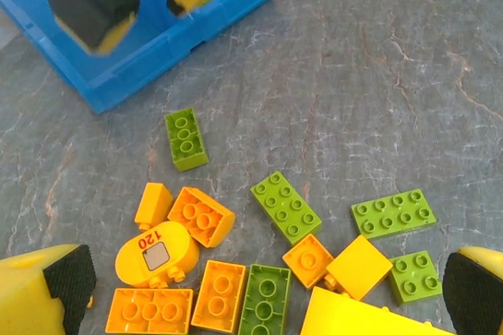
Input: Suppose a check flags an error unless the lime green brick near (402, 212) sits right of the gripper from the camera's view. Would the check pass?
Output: yes
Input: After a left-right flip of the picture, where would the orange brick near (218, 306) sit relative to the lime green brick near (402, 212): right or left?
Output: right
